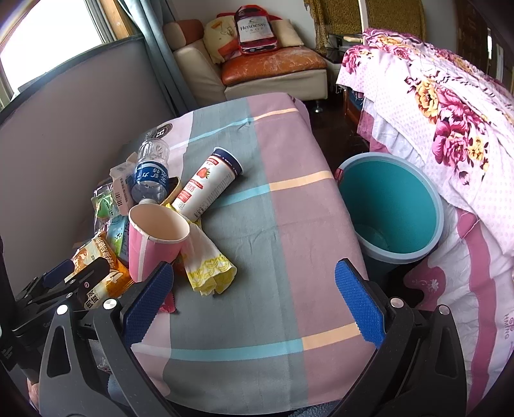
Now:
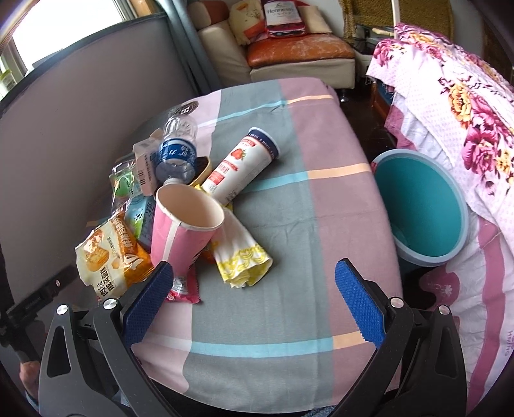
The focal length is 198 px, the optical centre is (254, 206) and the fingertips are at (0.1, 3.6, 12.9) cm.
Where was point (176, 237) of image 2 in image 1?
[146, 250]
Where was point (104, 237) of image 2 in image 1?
[88, 255]
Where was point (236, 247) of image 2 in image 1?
[203, 258]
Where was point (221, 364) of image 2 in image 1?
[197, 369]
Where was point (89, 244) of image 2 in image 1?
[75, 262]
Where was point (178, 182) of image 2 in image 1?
[150, 202]
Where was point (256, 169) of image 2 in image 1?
[220, 186]
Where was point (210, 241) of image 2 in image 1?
[180, 253]
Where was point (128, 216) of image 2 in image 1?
[109, 236]
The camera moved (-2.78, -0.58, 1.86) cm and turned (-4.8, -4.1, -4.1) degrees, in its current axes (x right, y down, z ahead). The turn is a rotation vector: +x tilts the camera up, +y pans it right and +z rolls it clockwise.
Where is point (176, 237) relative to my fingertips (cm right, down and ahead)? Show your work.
Match in image 1: (146, 250)
Lens distortion: too large to triangulate
Depth by eye ≈ 16.3 cm
Right of the camera ≈ -6.9 cm
Down from the camera ≈ 2.7 cm
Offset = (right, down, depth) − fingertips = (-6.9, 2.7, 16.3) − (0.1, 3.6, 12.9) = (-7.0, -0.9, 3.4) cm
Between the fingers? no
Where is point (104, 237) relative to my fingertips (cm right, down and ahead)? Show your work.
Match in image 1: (88, 255)
Lens distortion: too large to triangulate
Depth by eye ≈ 21.3 cm
Right of the camera ≈ -20.7 cm
Down from the camera ≈ 4.2 cm
Offset = (right, down, depth) − fingertips = (-20.7, 4.2, 21.3) − (0.1, 3.6, 12.9) = (-20.8, 0.6, 8.4) cm
Between the fingers? no
